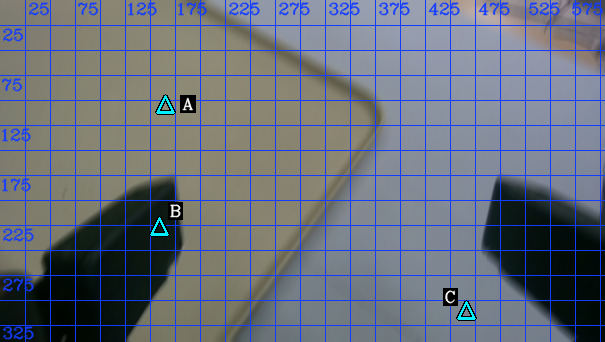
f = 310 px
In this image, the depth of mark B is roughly eight centimetres.
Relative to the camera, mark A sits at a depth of twenty-six centimetres.
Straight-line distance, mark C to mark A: twenty-seven centimetres.
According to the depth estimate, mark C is twenty centimetres from the camera.
